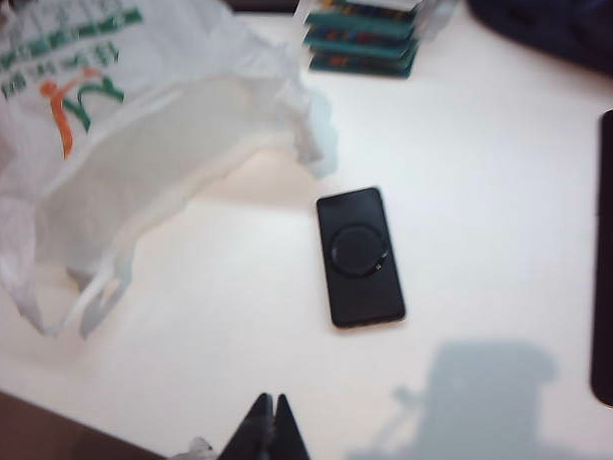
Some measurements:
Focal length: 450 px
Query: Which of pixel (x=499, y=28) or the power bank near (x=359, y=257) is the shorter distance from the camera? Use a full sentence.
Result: Of pixel (x=499, y=28) and the power bank near (x=359, y=257), nearest the camera position is the power bank near (x=359, y=257).
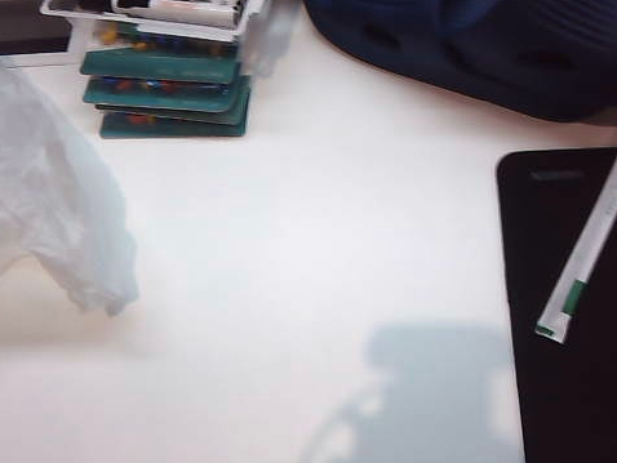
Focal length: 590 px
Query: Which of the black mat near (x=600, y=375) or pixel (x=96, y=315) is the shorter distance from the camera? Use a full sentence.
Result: Of the black mat near (x=600, y=375) and pixel (x=96, y=315), nearest the camera position is the black mat near (x=600, y=375).
